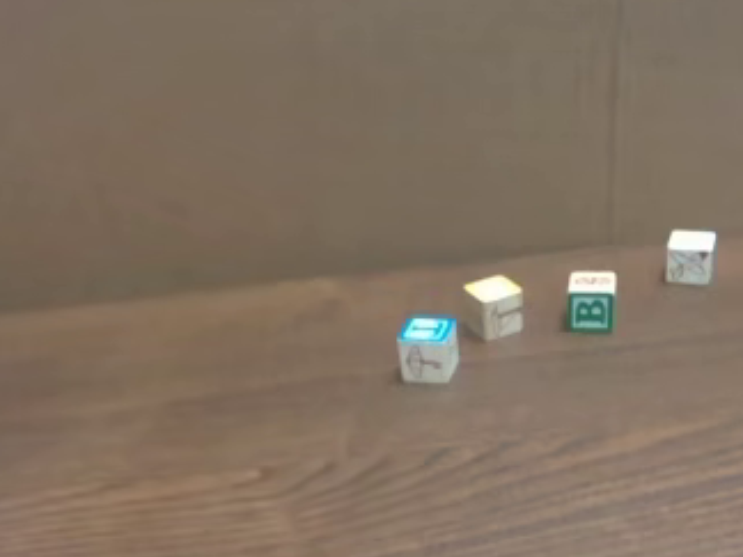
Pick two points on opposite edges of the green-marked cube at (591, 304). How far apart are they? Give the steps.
Real span ~ 4.0 cm
Edge pixels: (591, 271), (591, 331)
Span in the image = 331 - 271 = 60 px
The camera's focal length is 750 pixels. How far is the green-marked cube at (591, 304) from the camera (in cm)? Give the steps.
Depth = focal length * real span / span in the image = 750 * 4.0 / 60 = 50.0 cm
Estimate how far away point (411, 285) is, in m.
0.60
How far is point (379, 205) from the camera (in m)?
0.62
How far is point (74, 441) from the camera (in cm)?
45.0
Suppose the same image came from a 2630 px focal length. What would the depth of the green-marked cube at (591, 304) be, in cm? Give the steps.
Depth = focal length * real span / span in the image = 2630 * 4.0 / 60 = 175.3 cm
